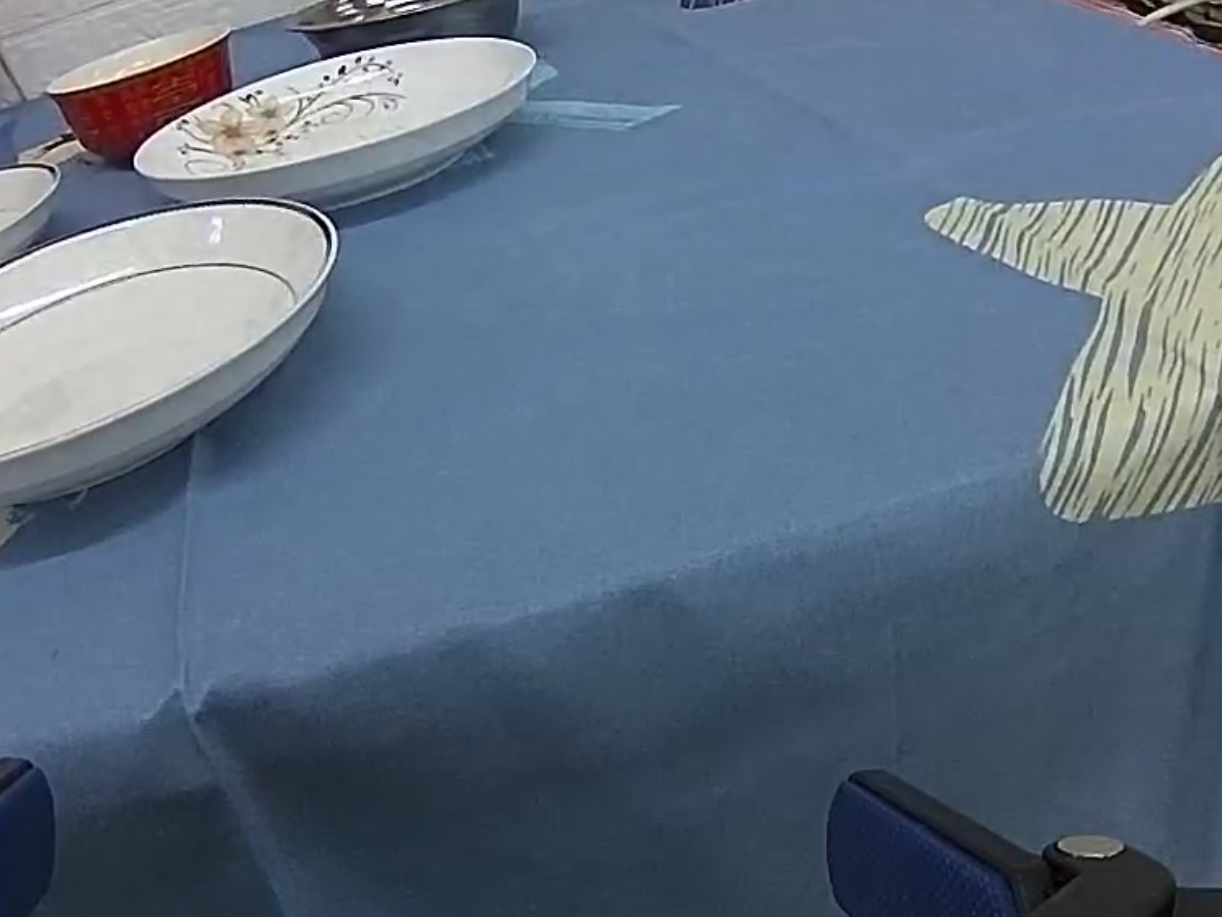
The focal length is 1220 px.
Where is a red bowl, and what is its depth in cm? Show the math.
Position in the image: (123, 100)
Edges: (72, 131), (229, 52)
Size in the image = √((229 − 72)² + (131 − 52)²) = 176 px
True size ≈ 9.4 cm
Distance = focal length × true size / size in the image = 1220 × 9.4 / 176 = 65.2 cm
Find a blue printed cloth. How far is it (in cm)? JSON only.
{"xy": [976, 388], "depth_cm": 27.3}
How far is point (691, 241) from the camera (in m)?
0.383
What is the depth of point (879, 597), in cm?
24.5
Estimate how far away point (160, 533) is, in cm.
30.2
